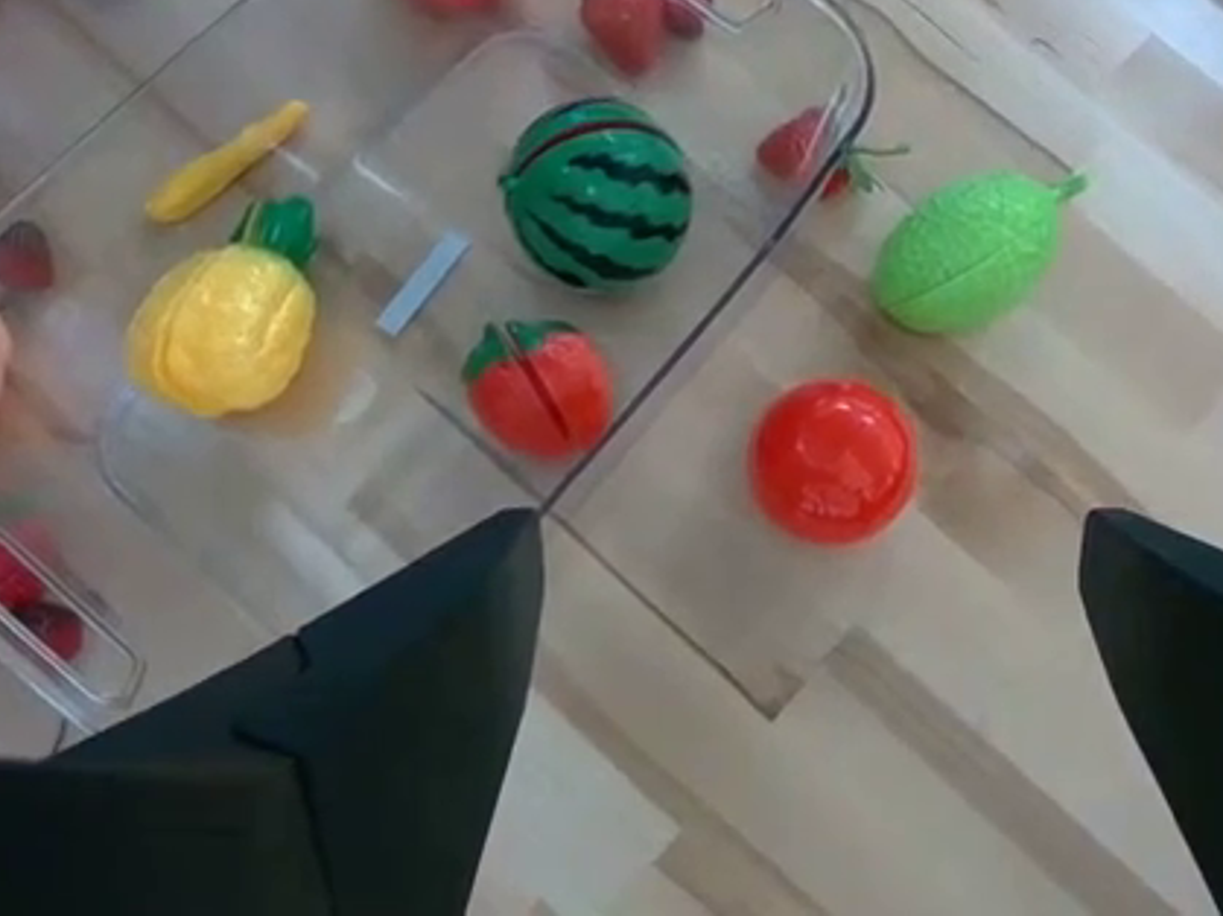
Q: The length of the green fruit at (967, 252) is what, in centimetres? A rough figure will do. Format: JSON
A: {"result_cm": 7}
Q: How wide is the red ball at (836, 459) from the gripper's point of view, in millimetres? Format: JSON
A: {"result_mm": 54}
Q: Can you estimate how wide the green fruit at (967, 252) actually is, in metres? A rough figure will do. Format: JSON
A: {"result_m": 0.05}
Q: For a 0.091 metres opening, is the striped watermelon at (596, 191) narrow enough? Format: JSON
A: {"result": true}
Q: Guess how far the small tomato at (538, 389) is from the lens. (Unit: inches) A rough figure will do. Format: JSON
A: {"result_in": 12}
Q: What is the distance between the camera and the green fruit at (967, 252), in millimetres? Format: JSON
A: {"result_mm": 312}
